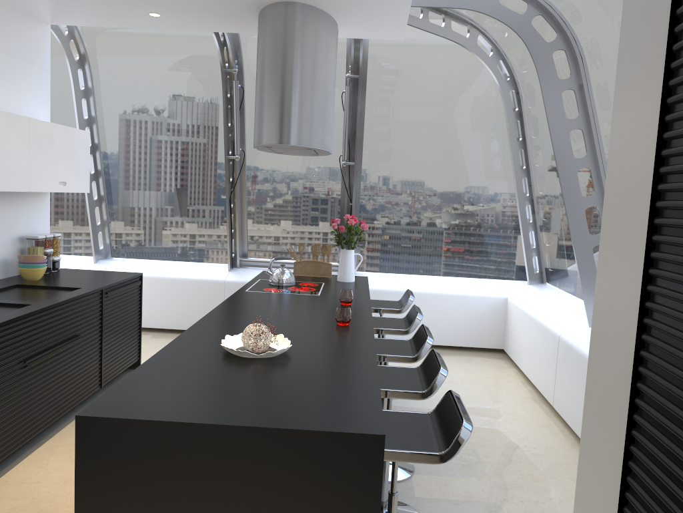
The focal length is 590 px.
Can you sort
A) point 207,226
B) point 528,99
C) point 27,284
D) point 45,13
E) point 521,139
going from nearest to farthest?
point 27,284 < point 45,13 < point 528,99 < point 521,139 < point 207,226

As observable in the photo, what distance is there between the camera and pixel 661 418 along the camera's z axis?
102cm

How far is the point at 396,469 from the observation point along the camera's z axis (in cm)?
225

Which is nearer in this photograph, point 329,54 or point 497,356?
point 329,54

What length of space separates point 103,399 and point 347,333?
1472mm

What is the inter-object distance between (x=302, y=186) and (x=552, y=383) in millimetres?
3331

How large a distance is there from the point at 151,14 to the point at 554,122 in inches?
124

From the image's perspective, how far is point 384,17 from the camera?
14.0ft

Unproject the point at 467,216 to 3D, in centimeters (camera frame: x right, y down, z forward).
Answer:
(141, -44, 659)

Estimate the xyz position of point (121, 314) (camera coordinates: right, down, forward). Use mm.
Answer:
(-1756, 461, 4725)

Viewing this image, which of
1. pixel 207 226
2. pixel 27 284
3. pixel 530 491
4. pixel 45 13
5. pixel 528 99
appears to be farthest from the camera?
pixel 207 226

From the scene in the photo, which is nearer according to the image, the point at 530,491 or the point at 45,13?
the point at 530,491

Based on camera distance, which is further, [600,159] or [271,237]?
[271,237]

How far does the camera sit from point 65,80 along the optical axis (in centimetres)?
624

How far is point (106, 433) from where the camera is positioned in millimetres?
1920

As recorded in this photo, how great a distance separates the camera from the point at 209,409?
2.03 metres

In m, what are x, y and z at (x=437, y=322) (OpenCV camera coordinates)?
(1.04, 0.72, 6.41)

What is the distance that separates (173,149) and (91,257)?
5.60 feet

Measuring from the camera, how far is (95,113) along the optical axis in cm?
635

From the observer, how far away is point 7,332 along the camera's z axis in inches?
124

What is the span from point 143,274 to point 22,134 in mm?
2676

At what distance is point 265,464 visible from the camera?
1.92 metres

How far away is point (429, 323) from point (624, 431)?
527 cm
